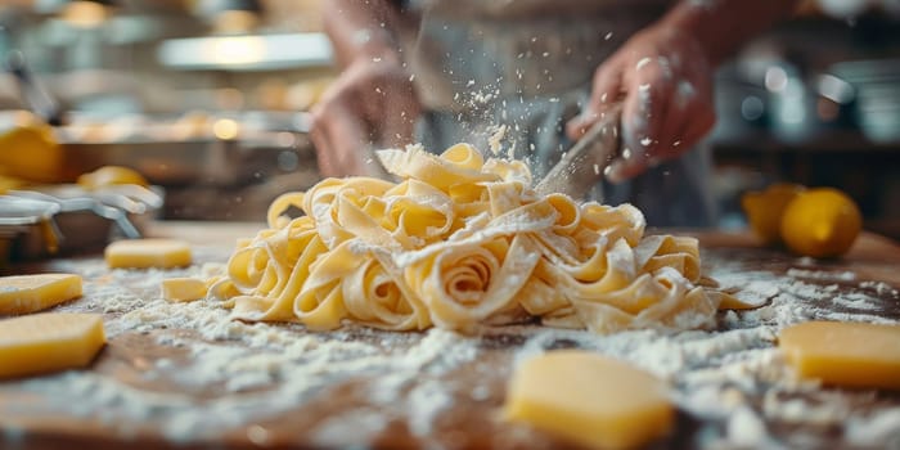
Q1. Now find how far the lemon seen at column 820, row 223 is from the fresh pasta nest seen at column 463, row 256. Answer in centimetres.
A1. 35.4 cm

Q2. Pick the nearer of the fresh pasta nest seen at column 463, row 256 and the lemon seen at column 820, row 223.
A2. the fresh pasta nest

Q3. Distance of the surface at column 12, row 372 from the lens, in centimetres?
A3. 57.1 cm

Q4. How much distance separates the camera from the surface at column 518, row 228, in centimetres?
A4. 66.7 cm

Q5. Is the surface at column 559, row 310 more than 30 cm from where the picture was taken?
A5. yes

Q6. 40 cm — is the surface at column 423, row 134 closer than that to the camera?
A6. no

